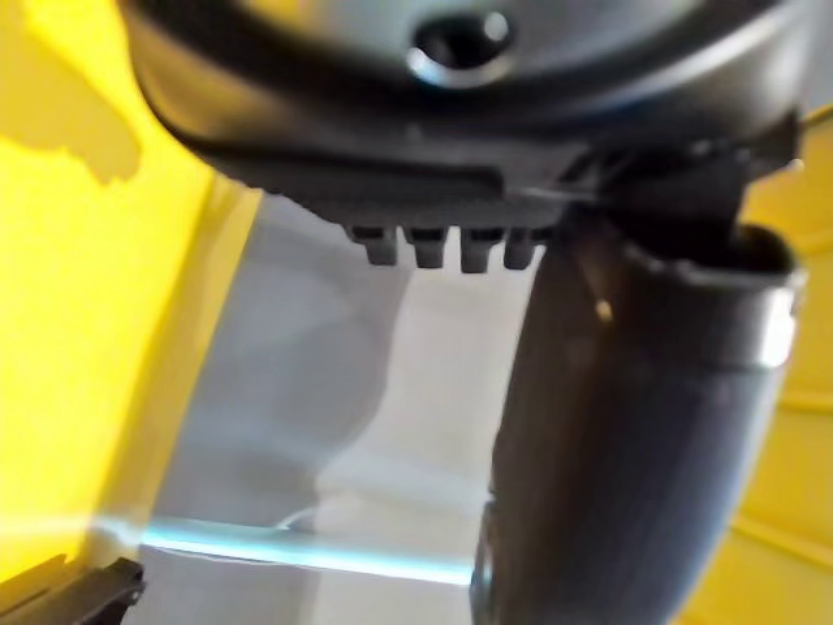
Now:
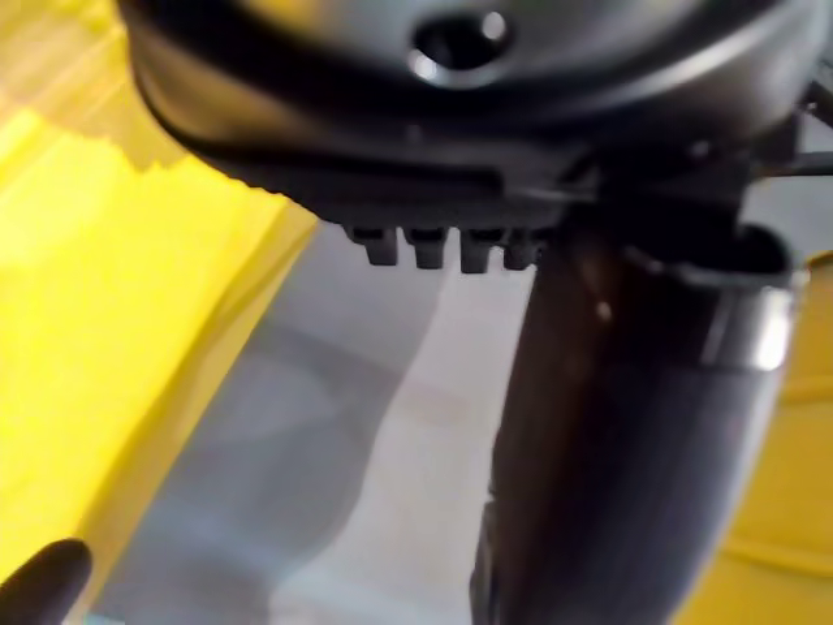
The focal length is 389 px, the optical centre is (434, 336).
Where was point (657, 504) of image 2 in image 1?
on the gripper
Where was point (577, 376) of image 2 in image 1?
on the gripper
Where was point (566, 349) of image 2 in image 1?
on the gripper
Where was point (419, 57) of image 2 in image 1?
moved
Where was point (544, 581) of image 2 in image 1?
on the gripper
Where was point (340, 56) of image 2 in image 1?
on the gripper
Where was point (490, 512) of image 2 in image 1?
on the gripper
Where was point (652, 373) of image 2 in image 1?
on the gripper
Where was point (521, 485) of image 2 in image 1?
on the gripper
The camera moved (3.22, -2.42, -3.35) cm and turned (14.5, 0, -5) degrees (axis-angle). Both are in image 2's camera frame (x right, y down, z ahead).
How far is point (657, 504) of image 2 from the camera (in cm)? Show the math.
In image 1: it moves with the camera, so can't triangulate
Depth ≈ 5.1 cm
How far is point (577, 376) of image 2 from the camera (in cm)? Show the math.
In image 1: it moves with the camera, so can't triangulate
Depth ≈ 5.1 cm
